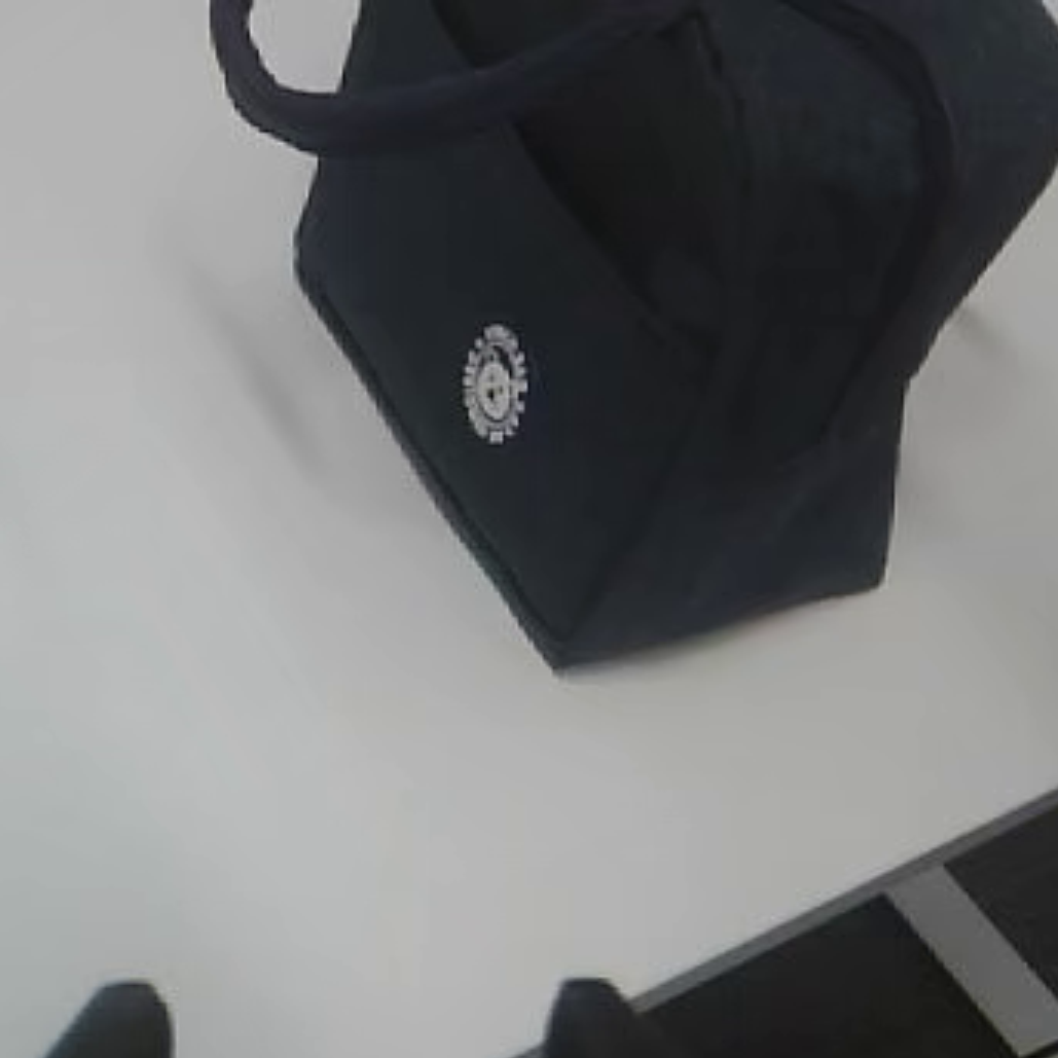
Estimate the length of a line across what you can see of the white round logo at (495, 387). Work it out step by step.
Actual span ≈ 3.5 cm
Edge pixels: (495, 325), (495, 442)
Apparent span = 442 - 325 = 117 px
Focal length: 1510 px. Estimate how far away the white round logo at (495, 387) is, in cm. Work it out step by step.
Distance from the camera = focal length * actual span / apparent span = 1510 * 3.5 / 117 = 45.2 cm
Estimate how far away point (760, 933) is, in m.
0.439
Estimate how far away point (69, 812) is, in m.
0.452
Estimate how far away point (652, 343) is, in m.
0.402
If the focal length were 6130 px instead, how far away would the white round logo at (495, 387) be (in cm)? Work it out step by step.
Distance from the camera = focal length * actual span / apparent span = 6130 * 3.5 / 117 = 183.4 cm
